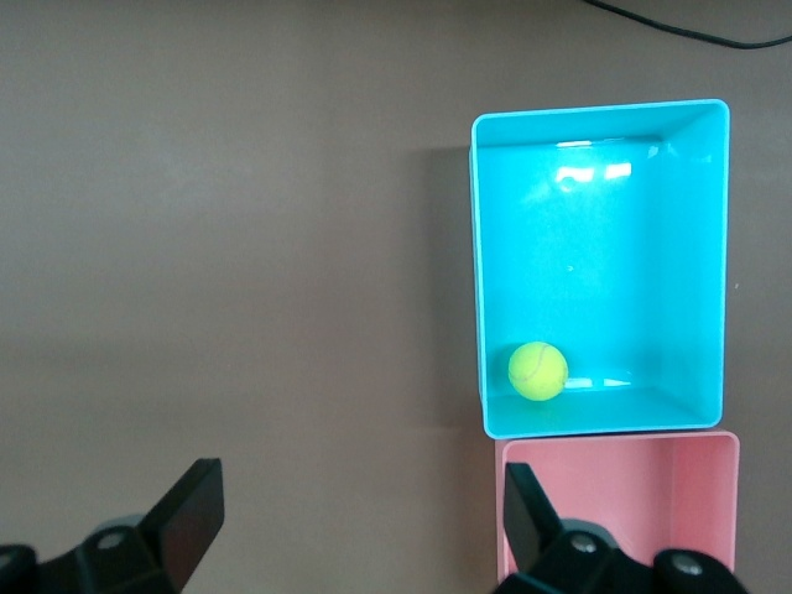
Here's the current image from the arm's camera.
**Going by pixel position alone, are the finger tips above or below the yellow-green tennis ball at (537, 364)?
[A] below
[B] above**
A

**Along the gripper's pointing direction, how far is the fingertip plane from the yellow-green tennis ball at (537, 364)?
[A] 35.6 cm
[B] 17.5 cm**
A

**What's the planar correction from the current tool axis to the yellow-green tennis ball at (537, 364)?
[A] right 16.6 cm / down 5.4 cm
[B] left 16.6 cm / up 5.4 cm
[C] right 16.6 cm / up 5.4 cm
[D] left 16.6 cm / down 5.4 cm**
A

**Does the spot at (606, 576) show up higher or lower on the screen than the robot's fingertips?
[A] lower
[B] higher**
A

